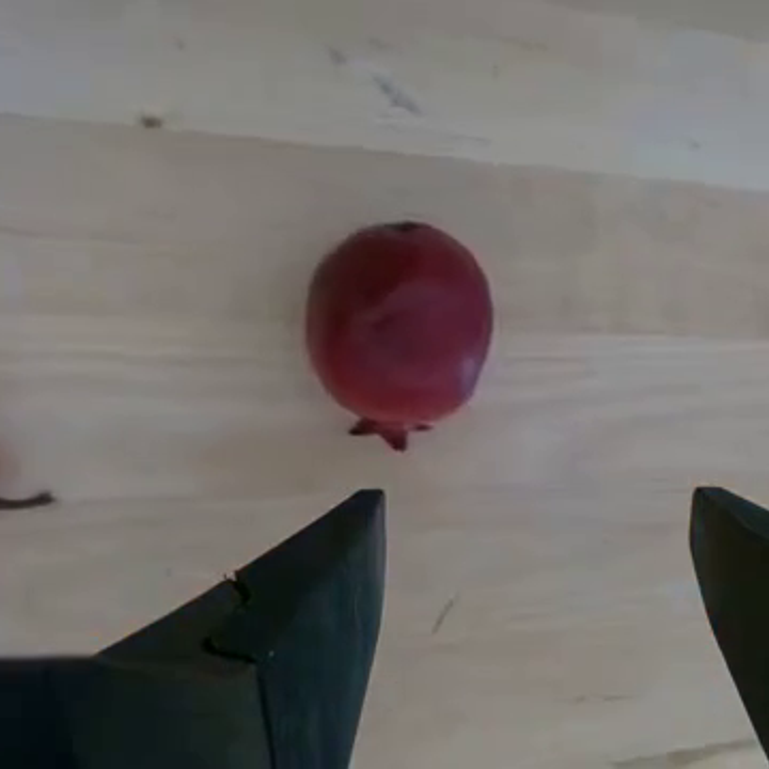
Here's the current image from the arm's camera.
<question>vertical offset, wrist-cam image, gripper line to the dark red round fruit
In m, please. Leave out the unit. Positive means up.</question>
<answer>+0.020</answer>
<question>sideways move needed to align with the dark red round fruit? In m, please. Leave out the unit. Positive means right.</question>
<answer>-0.025</answer>
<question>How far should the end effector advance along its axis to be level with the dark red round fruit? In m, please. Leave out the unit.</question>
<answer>0.054</answer>
